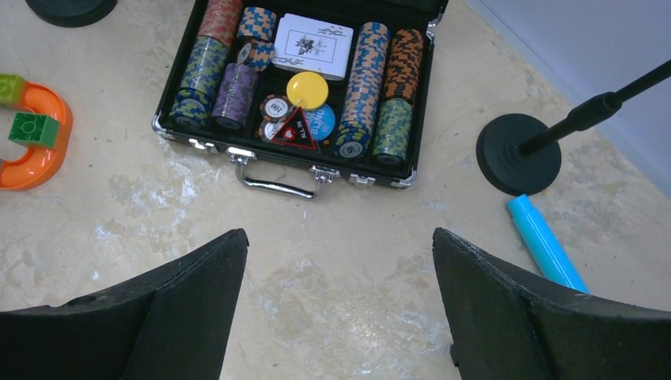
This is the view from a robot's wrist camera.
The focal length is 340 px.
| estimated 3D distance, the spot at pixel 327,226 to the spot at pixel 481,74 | 29.8 cm |
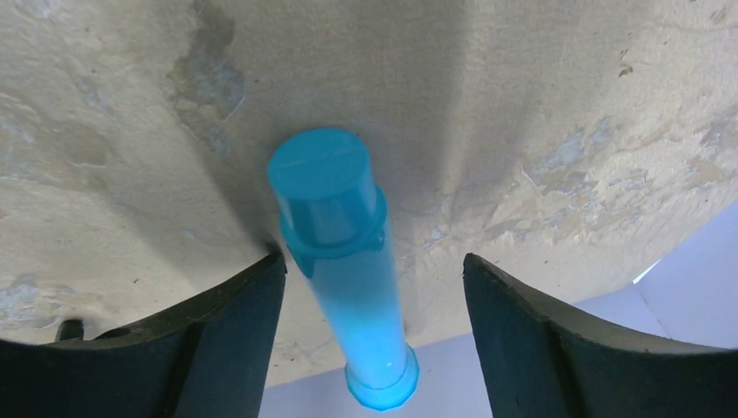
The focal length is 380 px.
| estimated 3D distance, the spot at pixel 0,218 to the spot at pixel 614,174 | 21.5 cm |
